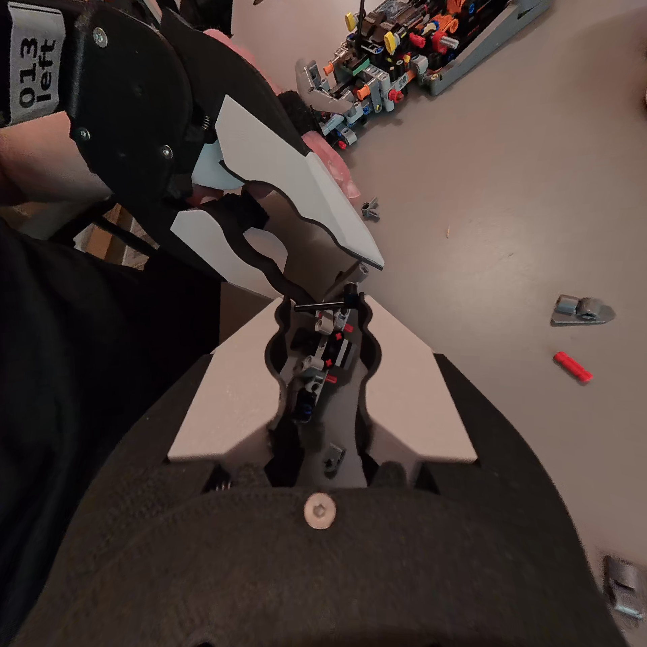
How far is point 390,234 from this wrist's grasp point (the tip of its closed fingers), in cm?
7.9

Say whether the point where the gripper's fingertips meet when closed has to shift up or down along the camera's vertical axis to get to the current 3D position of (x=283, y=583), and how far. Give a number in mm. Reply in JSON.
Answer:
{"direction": "down", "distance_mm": 54}

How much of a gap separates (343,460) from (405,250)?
138 mm

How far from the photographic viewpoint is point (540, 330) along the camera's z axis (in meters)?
0.14

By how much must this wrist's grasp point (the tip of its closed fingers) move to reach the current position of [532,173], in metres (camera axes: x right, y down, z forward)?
(0.130, -0.078, 0.016)

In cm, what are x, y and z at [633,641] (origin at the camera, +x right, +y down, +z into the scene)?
(10.9, 11.1, 9.5)

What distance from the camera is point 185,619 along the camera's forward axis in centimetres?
3.8

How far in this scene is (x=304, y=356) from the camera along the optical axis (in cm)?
18.3

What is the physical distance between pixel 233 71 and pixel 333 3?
396 millimetres

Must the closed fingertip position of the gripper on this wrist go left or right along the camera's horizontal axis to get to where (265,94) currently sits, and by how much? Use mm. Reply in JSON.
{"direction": "left", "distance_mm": 24}

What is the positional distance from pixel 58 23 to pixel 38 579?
0.22m

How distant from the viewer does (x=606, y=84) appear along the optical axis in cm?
17.0

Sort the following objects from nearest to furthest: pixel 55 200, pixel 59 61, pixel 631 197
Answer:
1. pixel 59 61
2. pixel 631 197
3. pixel 55 200

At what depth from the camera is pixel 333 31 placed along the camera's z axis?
0.33 m

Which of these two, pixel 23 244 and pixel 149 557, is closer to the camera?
pixel 149 557

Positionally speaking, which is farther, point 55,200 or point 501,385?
point 55,200

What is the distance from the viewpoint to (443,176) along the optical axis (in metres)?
0.19

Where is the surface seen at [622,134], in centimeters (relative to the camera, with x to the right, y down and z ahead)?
(17.2, -10.8, 15.6)

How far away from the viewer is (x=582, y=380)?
0.12 m

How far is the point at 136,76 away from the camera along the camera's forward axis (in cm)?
11.3

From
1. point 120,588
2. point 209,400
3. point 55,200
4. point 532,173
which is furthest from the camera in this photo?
point 55,200

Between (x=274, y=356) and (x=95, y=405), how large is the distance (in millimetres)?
118

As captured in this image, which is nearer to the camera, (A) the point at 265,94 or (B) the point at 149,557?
(B) the point at 149,557

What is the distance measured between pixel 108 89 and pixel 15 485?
176mm

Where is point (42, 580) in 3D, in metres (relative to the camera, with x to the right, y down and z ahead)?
(-0.121, 0.111, 0.117)

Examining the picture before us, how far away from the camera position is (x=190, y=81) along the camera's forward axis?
0.373 ft

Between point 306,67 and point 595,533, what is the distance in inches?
14.44
